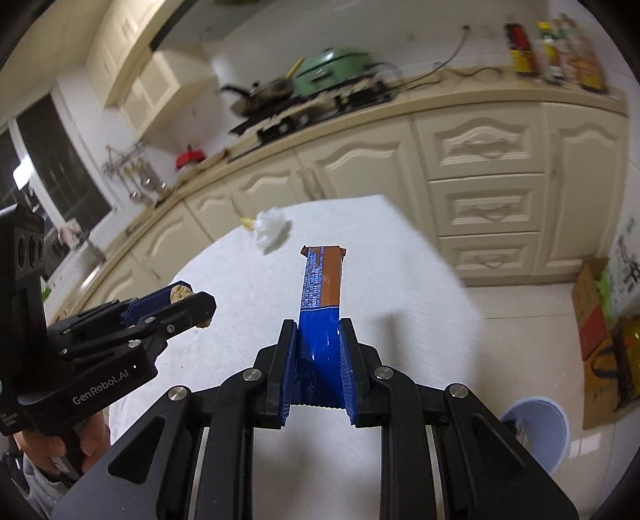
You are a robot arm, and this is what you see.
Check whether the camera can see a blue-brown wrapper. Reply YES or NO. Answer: YES
